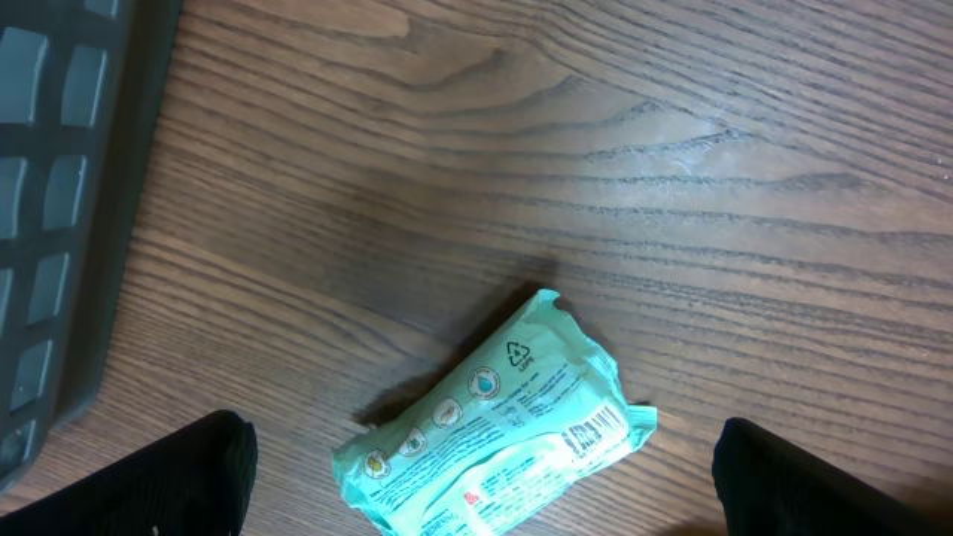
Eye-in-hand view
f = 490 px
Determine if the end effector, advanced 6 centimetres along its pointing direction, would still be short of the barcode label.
yes
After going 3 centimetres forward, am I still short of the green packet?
yes
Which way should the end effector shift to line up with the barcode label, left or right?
right
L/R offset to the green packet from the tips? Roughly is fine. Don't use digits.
right by two centimetres
